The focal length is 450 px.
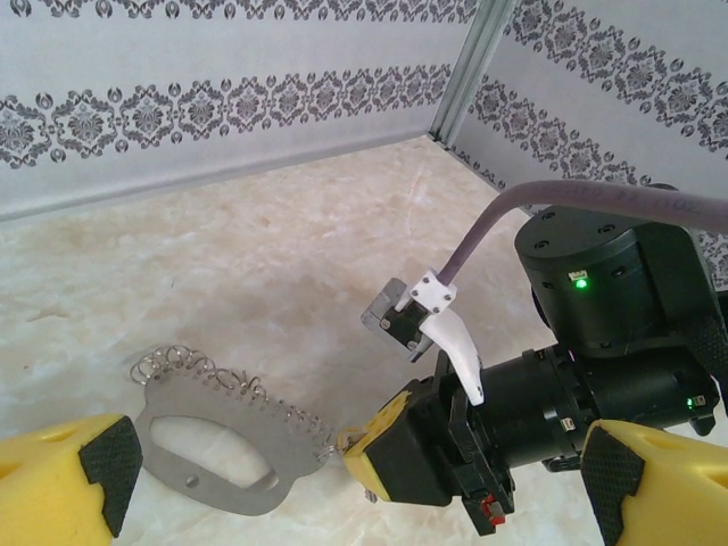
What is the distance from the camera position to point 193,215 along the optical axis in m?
0.485

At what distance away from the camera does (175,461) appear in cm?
31.2

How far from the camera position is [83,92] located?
0.413 m

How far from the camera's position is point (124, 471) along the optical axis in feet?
0.296

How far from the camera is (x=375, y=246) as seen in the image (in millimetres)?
526

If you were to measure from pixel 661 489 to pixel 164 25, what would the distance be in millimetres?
498

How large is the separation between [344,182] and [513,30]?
36.9cm

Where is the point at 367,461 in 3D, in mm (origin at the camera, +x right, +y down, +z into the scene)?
(7, 108, 262)

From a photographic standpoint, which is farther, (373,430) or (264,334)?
(264,334)

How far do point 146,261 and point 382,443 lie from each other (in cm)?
29.6

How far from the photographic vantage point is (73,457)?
0.245 feet

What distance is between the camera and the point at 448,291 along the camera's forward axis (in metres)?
0.229

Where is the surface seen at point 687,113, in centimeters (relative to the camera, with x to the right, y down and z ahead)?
(41.4, -20.5, 55.3)

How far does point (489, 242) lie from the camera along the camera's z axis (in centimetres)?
59.0

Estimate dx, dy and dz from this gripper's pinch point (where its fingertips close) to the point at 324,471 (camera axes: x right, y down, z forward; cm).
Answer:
(-2.4, 11.1, 24.0)

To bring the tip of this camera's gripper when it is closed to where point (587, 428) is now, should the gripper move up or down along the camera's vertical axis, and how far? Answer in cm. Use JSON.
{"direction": "down", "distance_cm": 4.2}

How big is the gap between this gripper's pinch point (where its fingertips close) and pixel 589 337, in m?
0.155

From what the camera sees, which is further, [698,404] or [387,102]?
[387,102]

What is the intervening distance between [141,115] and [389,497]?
433 mm

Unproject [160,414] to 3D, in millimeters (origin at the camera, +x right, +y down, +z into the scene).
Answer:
(-146, 103, 332)

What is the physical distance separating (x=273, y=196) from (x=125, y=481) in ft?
1.564

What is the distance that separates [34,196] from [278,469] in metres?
0.366

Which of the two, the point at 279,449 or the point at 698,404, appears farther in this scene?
the point at 279,449

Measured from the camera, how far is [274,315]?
1.383 ft

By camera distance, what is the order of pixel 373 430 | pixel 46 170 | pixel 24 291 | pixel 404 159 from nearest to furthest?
pixel 373 430 → pixel 24 291 → pixel 46 170 → pixel 404 159

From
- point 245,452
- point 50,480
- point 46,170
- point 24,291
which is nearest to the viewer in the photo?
point 50,480

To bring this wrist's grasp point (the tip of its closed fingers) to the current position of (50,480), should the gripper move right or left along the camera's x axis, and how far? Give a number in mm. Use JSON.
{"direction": "left", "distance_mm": 49}
